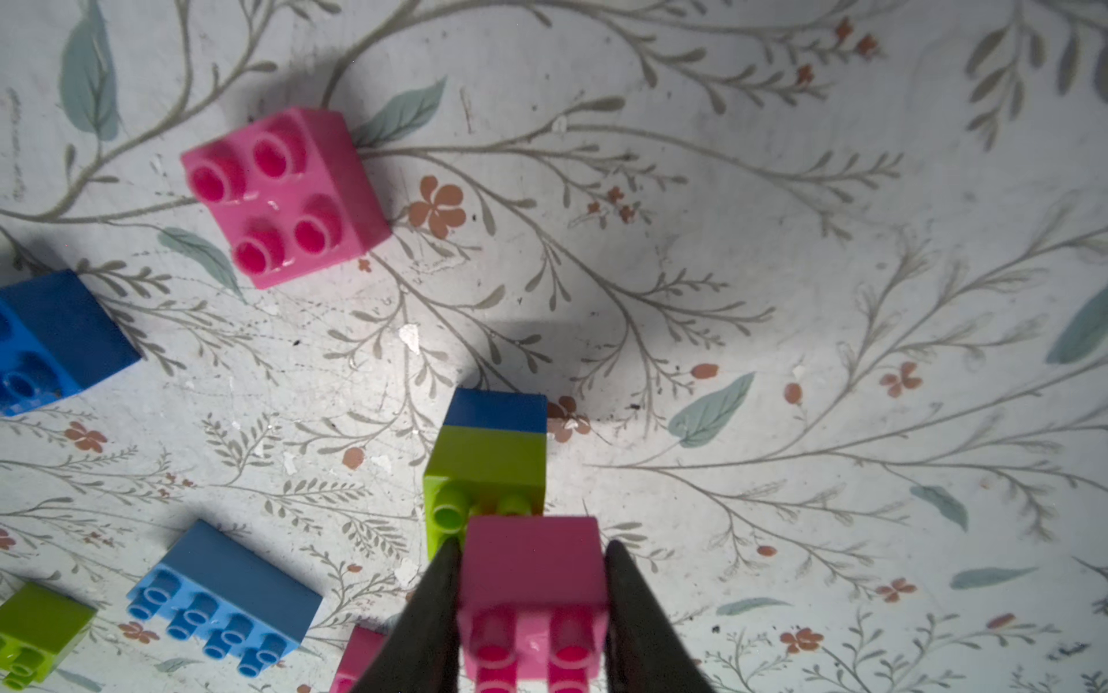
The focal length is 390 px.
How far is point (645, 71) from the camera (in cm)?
9.4
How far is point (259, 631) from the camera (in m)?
0.163
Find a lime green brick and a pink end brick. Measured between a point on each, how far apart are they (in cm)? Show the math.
Lime green brick: pixel (486, 468), depth ≈ 10.3 cm
Pink end brick: pixel (279, 179), depth ≈ 8.4 cm
Gap across the image ≈ 7.7 cm
Depth gap = 10.3 - 8.4 = 1.9 cm
Total distance = sqrt(gap across the image^2 + depth gap^2) = sqrt(7.7^2 + 1.9^2) = 7.9 cm
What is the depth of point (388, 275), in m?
0.117
